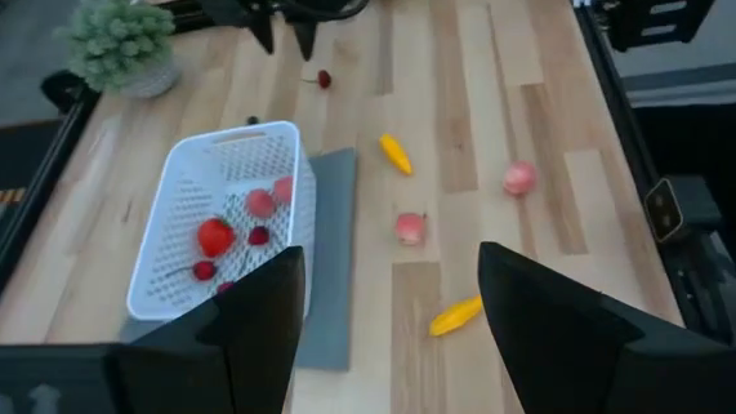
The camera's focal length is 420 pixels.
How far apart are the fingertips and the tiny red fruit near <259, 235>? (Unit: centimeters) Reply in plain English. The straight-line distance between the gripper tips and the tiny red fruit near <259, 235> is 34.5 cm.
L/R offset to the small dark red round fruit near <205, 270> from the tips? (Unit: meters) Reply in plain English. The lateral offset of the small dark red round fruit near <205, 270> from the gripper fingertips is 0.162 m left.
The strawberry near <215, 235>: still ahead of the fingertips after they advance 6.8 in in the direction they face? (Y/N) Y
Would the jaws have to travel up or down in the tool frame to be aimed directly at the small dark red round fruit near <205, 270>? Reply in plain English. In the gripper frame, the vertical direction toward the small dark red round fruit near <205, 270> is down.
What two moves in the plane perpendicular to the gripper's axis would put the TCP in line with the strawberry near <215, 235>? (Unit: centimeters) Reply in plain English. The in-plane displacement from the gripper axis to the strawberry near <215, 235> amounts to 15.3 cm left and 13.9 cm down.
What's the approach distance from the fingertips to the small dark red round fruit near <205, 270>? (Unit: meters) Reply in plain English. The approach-axis offset between the TCP and the small dark red round fruit near <205, 270> is 0.281 m.
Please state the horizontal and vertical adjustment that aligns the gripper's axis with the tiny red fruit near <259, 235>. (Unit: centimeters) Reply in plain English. In the tool frame, pointing the fingers straight at the tiny red fruit near <259, 235> calls for a shift of 10.7 cm left and 13.9 cm down.
